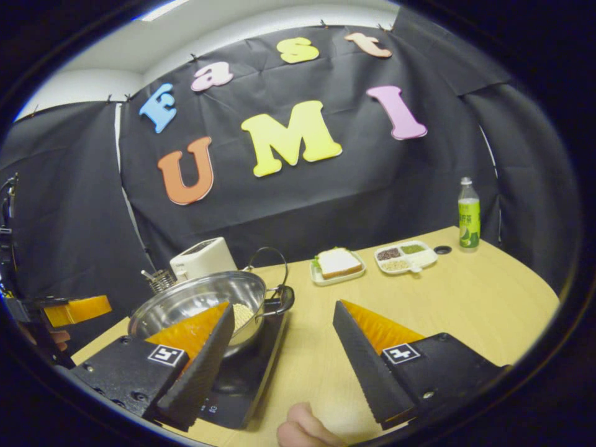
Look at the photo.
(1) how far is it the spot at 158,246 to the sandwich at 335,270
In cm, please.
Solution: 96.3 cm
(2) whats closer to the camera the sandwich at 335,270 or the spot at 167,352
Solution: the spot at 167,352
(3) Is the spot at 187,306 nearer the camera than the spot at 158,246 is? Write 1 for yes and 0 for no.
Solution: 1
